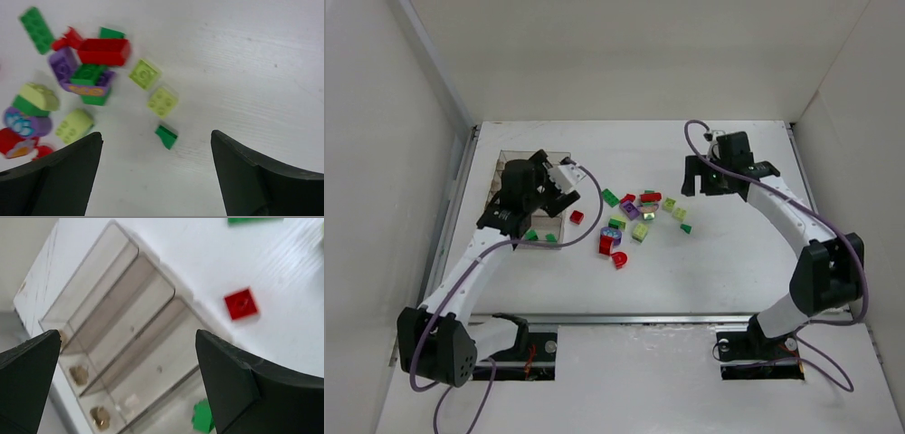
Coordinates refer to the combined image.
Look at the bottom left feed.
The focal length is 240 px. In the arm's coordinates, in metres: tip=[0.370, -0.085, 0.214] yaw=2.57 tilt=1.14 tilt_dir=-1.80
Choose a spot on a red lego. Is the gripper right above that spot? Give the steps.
Red lego: pixel (241, 303)
Spot straight below the gripper: (220, 337)
Gap right in the image: about 0.033 m
Gap up in the image: about 0.039 m
Image right, in the arm's axes = (cos(yaw), sin(yaw)) = (cos(2.57), sin(2.57)) = (-0.841, 0.541)
Image up, in the arm's axes = (-sin(yaw), cos(yaw)) = (-0.541, -0.841)
Move = gap right * image right + gap up * image up = 0.033 * (-0.841, 0.541) + 0.039 * (-0.541, -0.841) = (-0.049, -0.015) m
New position = tip + move = (0.370, -0.085) + (-0.049, -0.015) = (0.321, -0.100) m
Distance to move = sqrt((-0.049)^2 + (-0.015)^2) = 0.051 m
Lined up (within 0.02 m)? 0.051 >= 0.02, so no
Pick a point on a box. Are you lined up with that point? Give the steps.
Box: pixel (121, 299)
Spot straight below the gripper: (220, 337)
Gap right in the image: about -0.161 m
Gap up in the image: about 0.065 m
Image right, in the arm's axes = (cos(yaw), sin(yaw)) = (cos(2.57), sin(2.57)) = (-0.841, 0.541)
Image up, in the arm's axes = (-sin(yaw), cos(yaw)) = (-0.541, -0.841)
Move = gap right * image right + gap up * image up = -0.161 * (-0.841, 0.541) + 0.065 * (-0.541, -0.841) = (0.100, -0.142) m
New position = tip + move = (0.370, -0.085) + (0.100, -0.142) = (0.470, -0.227) m
Distance to move = sqrt(0.100^2 + (-0.142)^2) = 0.174 m
Lined up (within 0.02 m)? 0.174 >= 0.02, so no
